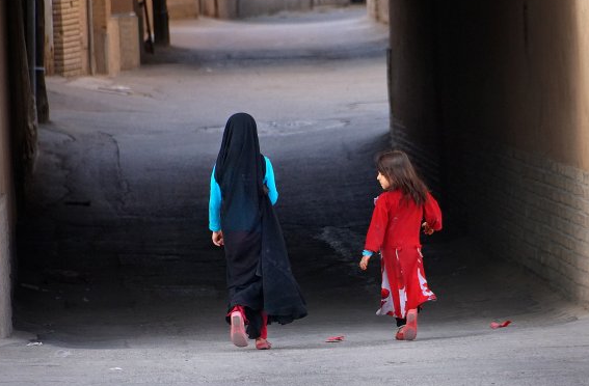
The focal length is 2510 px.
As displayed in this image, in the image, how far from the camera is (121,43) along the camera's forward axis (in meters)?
50.8

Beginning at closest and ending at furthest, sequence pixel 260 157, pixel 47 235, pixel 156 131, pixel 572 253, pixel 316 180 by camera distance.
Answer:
pixel 260 157, pixel 572 253, pixel 47 235, pixel 316 180, pixel 156 131

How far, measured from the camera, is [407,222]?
592 inches

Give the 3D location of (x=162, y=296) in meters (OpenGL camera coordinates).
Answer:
(-1.08, -0.85, -20.65)

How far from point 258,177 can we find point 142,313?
5.15 meters

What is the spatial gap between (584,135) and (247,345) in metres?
2.91

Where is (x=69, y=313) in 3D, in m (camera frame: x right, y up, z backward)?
(-1.72, -0.92, -19.14)

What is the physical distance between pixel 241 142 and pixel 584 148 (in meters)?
3.30

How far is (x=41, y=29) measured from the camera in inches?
1340

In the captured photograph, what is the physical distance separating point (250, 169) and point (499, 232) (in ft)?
25.3

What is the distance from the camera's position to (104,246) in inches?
943

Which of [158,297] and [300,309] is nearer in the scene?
[300,309]

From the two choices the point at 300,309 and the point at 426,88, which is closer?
the point at 300,309

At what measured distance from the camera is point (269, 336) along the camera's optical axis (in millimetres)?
17107

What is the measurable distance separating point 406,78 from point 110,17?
59.5 ft

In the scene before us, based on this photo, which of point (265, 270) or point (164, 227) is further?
point (164, 227)

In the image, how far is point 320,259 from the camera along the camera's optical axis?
23.4 metres

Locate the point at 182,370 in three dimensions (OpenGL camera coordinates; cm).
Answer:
(-58, -92, -1298)

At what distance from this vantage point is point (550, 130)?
60.3ft

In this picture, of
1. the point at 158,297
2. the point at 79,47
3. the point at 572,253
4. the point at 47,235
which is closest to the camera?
the point at 572,253

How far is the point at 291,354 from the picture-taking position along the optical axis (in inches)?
557

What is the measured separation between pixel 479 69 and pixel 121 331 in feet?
21.9

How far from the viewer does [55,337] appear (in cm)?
1664
